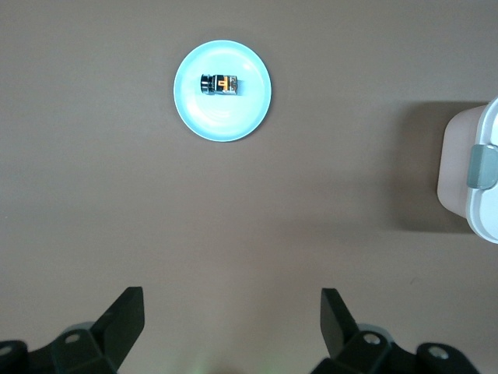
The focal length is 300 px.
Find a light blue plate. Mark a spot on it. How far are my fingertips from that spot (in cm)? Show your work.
Where the fingertips would meet: pixel (232, 304), depth ≈ 16.4 cm
Light blue plate: pixel (216, 117), depth ≈ 58.8 cm
Forward = object depth - fingertip depth = 58.8 - 16.4 = 42.4 cm
Right of the fingertips ≈ -5.8 cm
Down from the fingertips ≈ -20.5 cm
Distance = sqrt(forward^2 + right^2 + down^2) = sqrt(42.4^2 + (-5.8)^2 + (-20.5)^2) = 47.5 cm
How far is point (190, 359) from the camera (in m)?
0.684
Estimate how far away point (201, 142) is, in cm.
60.3
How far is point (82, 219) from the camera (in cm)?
64.1
